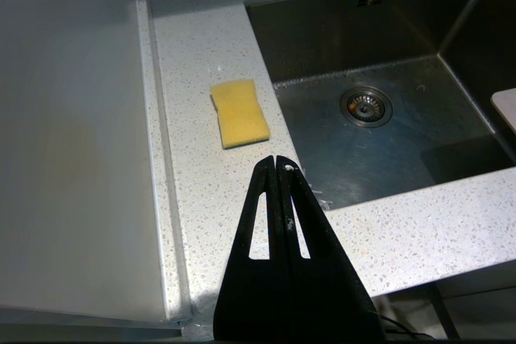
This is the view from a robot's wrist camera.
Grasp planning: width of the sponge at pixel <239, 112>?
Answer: 5.7 cm
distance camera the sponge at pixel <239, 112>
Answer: 39.1 cm
